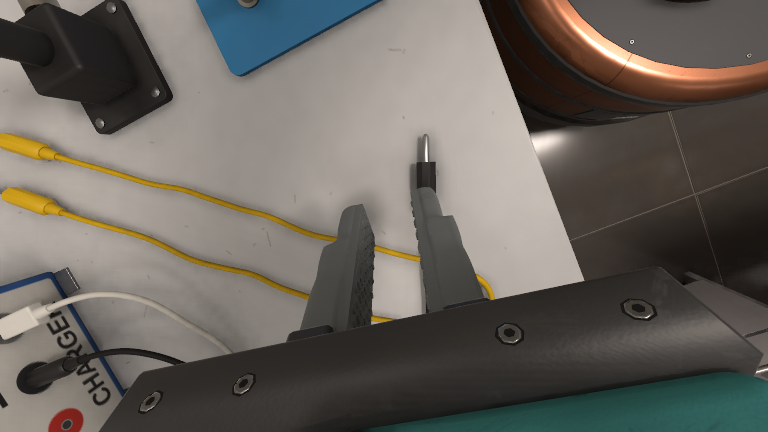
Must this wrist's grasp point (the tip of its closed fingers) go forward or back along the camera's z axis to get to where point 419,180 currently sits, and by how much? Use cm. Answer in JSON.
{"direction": "forward", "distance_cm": 3.5}

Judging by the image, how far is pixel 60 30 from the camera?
0.162 m

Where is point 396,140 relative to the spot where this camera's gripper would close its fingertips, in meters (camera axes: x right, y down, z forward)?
(0.004, -0.045, 0.042)

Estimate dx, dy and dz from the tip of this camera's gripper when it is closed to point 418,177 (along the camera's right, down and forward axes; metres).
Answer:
(0.016, -0.022, 0.036)

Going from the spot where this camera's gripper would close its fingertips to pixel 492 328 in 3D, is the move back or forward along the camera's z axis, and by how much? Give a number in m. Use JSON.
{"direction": "back", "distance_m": 0.095}

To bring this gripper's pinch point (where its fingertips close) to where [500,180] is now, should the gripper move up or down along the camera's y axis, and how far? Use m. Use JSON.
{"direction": "up", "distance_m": 0.020}

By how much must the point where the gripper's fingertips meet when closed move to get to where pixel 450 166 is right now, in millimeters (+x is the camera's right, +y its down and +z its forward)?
(36, -29, 41)

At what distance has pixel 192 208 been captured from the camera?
217 mm

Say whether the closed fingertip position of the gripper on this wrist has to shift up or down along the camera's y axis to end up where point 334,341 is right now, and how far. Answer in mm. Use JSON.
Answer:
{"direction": "down", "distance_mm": 26}

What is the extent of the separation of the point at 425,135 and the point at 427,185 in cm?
2.8

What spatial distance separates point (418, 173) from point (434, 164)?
0.41 inches

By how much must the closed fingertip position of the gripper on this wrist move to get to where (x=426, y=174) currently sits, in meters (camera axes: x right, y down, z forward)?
(0.021, -0.023, 0.033)

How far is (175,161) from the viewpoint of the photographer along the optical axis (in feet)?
0.695

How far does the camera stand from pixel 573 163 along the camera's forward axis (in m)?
0.897

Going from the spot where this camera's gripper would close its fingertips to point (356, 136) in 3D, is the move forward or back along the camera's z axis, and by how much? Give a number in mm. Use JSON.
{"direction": "forward", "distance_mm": 44}

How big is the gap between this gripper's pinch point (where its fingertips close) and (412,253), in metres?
0.060

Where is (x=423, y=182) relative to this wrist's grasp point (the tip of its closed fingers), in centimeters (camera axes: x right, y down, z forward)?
(1.9, -1.9, 3.4)

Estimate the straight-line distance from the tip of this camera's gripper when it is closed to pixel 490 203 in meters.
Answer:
0.074

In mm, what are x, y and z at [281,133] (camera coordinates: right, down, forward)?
(-63, -51, 201)
